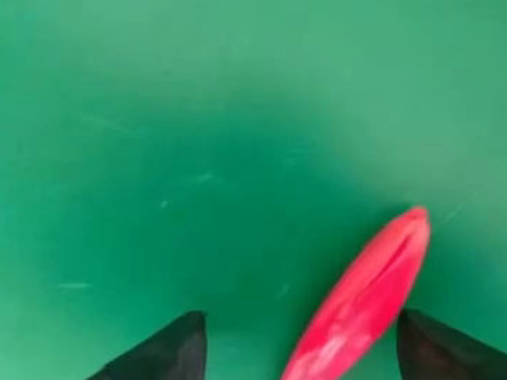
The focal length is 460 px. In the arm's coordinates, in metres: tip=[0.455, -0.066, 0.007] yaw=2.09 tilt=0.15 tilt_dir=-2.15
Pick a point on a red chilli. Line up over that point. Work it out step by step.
Red chilli: at (355, 314)
Where the gripper would land: (304, 322)
Error right in the picture ≈ 0.011 m
Error up in the picture ≈ 0.004 m
Picture right, in the arm's axes = (cos(yaw), sin(yaw)) = (cos(2.09), sin(2.09)) = (-0.496, 0.868)
Picture up, in the arm's axes = (-sin(yaw), cos(yaw)) = (-0.868, -0.496)
Move = error right × picture right + error up × picture up = 0.011 × (-0.496, 0.868) + 0.004 × (-0.868, -0.496) = (-0.009, 0.008) m
New position = tip + move = (0.455, -0.066) + (-0.009, 0.008) = (0.446, -0.058) m
Length of the move = √((-0.009)² + 0.008²) = 0.012 m
Lined up before moving (within 0.02 m)? 0.012 < 0.02, so yes
